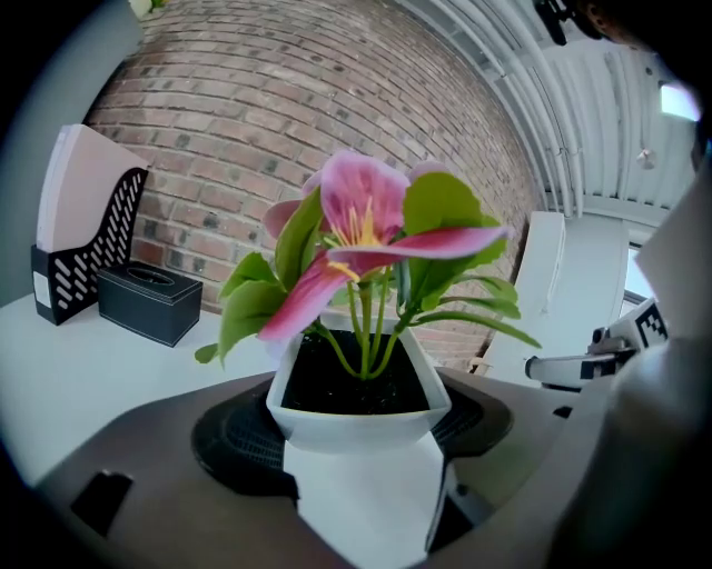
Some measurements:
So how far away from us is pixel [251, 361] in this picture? ~28.5 cm
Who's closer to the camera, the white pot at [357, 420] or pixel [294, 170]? the white pot at [357, 420]
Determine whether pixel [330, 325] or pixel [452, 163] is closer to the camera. pixel [330, 325]
